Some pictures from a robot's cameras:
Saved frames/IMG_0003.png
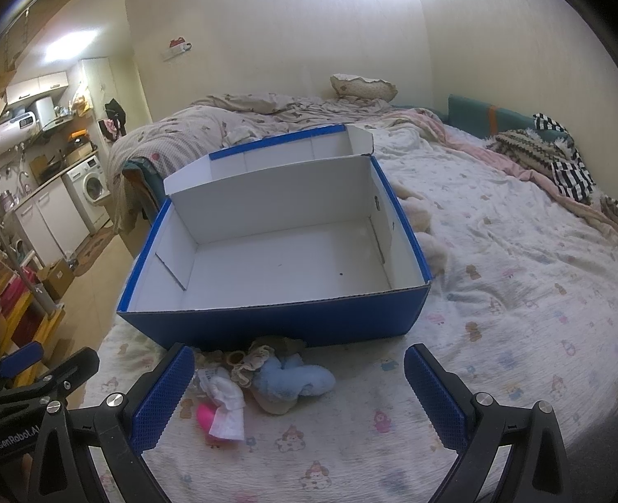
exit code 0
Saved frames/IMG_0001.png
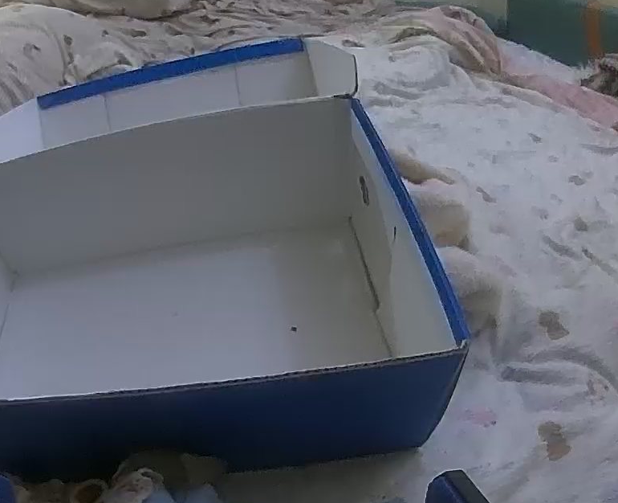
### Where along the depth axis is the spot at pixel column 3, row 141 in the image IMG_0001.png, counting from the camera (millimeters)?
I'd say 439 millimeters.

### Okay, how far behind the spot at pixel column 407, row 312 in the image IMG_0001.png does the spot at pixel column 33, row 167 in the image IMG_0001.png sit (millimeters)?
The gap is 53 millimeters.

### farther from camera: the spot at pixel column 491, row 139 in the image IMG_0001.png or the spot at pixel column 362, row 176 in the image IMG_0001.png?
The spot at pixel column 491, row 139 in the image IMG_0001.png is more distant.

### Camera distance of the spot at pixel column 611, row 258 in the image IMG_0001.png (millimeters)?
Close to 438 millimeters.

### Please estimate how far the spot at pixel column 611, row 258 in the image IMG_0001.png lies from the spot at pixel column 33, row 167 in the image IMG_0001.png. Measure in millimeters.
Best guess: 539 millimeters.

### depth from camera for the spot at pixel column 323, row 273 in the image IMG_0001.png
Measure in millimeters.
Estimated at 399 millimeters.

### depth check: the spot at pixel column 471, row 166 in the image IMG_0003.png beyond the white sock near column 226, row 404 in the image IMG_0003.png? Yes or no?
yes

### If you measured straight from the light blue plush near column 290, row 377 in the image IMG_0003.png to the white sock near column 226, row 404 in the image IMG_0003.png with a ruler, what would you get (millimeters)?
Around 68 millimeters, point to point.

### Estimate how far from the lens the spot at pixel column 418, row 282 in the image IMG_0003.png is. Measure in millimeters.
About 223 millimeters.

